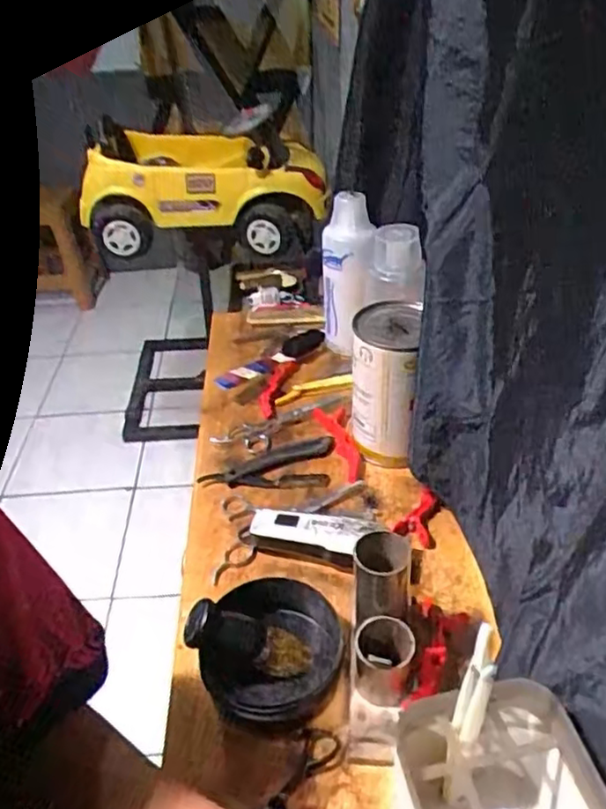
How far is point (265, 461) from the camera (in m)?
0.63
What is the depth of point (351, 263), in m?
0.71
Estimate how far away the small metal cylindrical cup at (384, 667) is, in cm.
42.5
